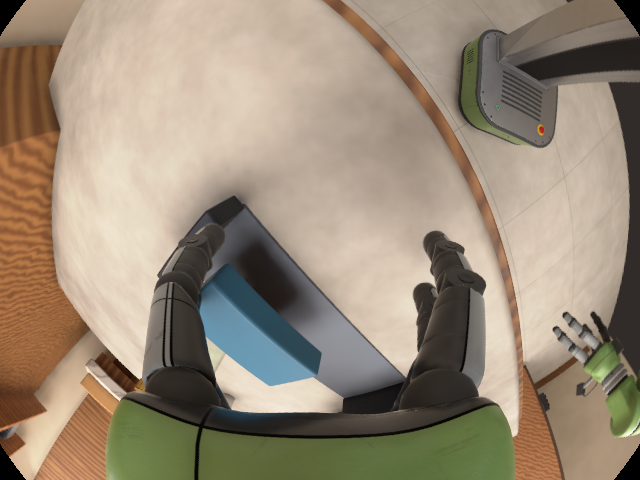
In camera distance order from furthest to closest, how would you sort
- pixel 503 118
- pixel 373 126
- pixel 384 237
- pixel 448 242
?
pixel 503 118
pixel 384 237
pixel 373 126
pixel 448 242

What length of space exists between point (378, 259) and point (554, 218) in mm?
1613

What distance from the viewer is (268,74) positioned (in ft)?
0.416

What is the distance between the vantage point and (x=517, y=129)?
592 mm

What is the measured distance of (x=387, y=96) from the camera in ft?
0.405

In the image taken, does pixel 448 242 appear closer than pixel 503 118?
Yes

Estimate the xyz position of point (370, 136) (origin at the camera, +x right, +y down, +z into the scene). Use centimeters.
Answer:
(3.3, -6.8, 13.7)

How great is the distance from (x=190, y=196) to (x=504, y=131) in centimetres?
101.5

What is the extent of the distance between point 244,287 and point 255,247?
4.2 cm

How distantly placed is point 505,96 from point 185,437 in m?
1.076

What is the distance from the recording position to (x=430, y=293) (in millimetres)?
128

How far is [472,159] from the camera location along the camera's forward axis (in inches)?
35.43

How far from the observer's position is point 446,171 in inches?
5.40

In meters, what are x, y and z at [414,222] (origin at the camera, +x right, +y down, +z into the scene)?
(0.069, -0.013, 0.157)

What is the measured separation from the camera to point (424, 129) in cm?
12.9

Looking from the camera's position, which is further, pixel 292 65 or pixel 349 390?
pixel 349 390

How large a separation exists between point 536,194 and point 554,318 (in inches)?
52.33

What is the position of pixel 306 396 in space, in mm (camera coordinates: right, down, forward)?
(-20, 237, 290)

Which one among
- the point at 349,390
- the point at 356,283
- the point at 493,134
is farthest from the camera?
the point at 493,134

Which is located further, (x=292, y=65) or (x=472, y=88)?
(x=472, y=88)

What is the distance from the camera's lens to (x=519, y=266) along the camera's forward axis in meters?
1.073

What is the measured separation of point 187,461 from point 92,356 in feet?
7.377

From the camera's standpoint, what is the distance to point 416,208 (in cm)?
15.2
